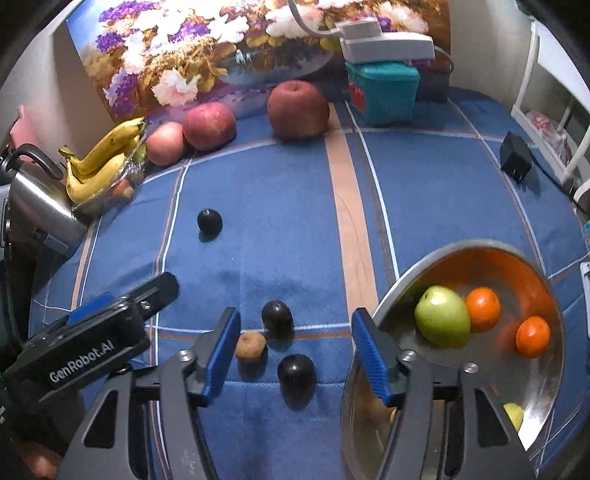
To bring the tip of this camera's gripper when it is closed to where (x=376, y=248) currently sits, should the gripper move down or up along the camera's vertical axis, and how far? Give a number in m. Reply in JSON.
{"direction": "up", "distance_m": 0.041}

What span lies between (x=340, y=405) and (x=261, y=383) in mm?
65

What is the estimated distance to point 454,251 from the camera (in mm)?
139

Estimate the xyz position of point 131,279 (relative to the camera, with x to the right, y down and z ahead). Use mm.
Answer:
(-201, 31, 226)

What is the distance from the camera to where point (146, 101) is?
0.820ft

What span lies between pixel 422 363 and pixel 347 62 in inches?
12.38

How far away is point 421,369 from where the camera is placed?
0.211 feet

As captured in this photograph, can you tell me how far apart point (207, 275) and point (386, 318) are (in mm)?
163

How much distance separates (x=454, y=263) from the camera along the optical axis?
144 mm

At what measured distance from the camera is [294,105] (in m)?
0.211

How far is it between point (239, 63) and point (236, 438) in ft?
1.431

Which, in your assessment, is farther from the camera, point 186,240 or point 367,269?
point 186,240

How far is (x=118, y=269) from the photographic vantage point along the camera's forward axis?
23.7cm

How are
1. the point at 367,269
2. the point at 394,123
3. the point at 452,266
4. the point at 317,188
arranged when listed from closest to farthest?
the point at 452,266, the point at 367,269, the point at 317,188, the point at 394,123

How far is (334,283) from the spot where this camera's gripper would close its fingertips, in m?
0.063

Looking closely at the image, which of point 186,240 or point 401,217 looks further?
point 186,240

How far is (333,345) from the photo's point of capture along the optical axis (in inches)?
6.38

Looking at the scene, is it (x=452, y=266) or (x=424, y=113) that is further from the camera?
(x=424, y=113)

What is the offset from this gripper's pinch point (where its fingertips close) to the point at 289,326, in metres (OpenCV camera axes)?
(-0.004, 0.019, 0.038)

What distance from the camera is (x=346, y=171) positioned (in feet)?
0.731

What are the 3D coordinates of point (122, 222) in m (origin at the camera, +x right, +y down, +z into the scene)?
(-0.262, -0.049, 0.272)

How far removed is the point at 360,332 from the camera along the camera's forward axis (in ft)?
0.339

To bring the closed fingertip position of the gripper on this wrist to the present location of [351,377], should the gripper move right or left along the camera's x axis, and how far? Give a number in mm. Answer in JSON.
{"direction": "right", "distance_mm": 35}

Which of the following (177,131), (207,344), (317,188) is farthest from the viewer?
(177,131)

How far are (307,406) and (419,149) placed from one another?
0.951ft

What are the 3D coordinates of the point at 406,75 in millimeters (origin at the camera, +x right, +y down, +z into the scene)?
(129, -204, 174)

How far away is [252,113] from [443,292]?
0.343 metres
